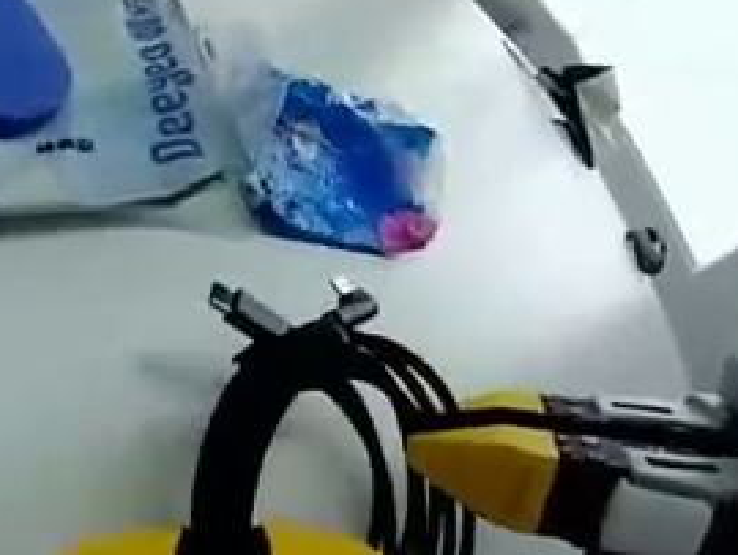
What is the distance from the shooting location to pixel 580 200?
1.02 meters

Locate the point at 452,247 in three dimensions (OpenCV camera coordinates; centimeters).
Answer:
(5.4, -1.9, 36.6)

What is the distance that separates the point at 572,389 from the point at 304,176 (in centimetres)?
31.2

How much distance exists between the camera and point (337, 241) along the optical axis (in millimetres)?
254

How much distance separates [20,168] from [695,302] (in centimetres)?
238.0

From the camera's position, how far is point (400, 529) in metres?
0.20

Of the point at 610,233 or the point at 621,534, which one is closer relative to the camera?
the point at 621,534

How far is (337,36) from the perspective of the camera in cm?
39.7

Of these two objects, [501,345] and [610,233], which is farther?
[610,233]

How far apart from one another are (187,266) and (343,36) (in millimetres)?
290

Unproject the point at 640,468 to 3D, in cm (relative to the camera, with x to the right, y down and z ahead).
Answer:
(8.0, 5.2, 14.5)

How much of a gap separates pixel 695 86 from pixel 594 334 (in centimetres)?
209.0

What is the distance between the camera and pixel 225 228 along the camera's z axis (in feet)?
0.66

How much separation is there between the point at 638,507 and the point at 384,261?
175 millimetres

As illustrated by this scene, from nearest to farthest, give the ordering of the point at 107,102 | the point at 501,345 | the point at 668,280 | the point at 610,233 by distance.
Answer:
the point at 107,102, the point at 501,345, the point at 610,233, the point at 668,280

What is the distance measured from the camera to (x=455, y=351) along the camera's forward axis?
0.30m

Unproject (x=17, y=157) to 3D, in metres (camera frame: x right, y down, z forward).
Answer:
(-0.094, -0.034, 0.133)

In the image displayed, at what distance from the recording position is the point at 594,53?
237.2cm

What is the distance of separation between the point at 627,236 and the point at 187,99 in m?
1.62

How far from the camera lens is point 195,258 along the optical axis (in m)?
0.18

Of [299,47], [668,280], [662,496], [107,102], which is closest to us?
[662,496]

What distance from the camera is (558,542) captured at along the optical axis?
1.037 ft

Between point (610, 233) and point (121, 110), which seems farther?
point (610, 233)
